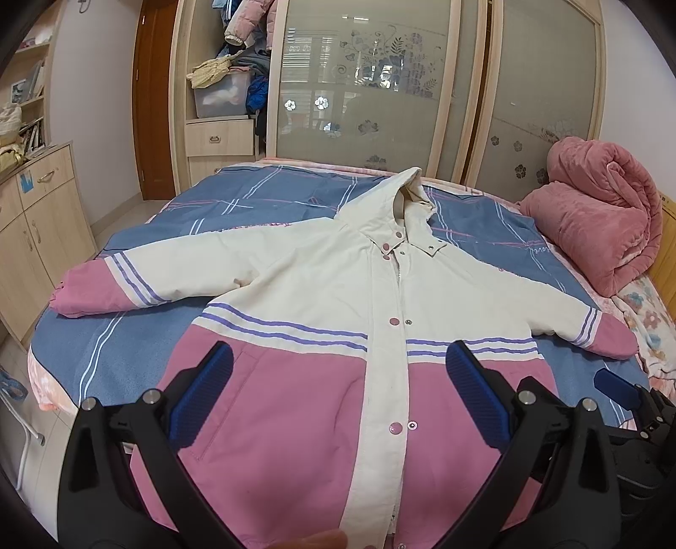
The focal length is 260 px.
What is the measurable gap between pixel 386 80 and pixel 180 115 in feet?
3.585

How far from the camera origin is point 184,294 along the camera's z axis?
1.071 feet

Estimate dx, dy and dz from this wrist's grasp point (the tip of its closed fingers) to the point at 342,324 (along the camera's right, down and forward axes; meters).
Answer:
(0.006, 0.043, 0.228)

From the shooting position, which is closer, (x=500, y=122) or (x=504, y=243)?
(x=504, y=243)

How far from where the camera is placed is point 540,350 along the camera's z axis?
34.7 centimetres

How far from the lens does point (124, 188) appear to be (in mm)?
1602

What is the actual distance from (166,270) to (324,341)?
27.7cm

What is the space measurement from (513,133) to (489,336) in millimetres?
1188

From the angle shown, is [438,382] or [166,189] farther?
[166,189]

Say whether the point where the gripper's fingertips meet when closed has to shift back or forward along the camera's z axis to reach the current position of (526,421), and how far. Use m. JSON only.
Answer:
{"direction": "back", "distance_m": 0.078}

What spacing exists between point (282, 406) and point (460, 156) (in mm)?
1299

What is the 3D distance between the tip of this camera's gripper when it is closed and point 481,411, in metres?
0.079

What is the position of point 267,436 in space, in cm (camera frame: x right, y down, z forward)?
(-7.0, 16.6, 21.3)

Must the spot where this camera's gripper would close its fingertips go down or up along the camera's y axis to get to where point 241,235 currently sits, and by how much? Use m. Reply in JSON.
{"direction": "up", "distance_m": 0.098}

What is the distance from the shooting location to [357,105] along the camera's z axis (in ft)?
3.285

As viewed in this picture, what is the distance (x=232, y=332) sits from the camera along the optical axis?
1.006 feet

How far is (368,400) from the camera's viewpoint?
26.9cm

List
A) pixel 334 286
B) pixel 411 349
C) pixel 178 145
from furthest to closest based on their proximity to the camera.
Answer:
1. pixel 178 145
2. pixel 334 286
3. pixel 411 349

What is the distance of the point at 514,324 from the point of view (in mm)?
365

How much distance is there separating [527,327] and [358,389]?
0.321 meters

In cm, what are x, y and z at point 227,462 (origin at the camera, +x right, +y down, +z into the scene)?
(-10.6, 18.6, 18.0)

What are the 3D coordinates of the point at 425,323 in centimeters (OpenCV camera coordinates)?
(13.5, 8.5, 38.2)

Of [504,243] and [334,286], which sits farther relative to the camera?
[504,243]

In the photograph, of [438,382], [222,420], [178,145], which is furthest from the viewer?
[178,145]

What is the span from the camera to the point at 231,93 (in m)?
1.037

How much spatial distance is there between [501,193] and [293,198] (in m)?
1.118

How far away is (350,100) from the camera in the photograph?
989 mm
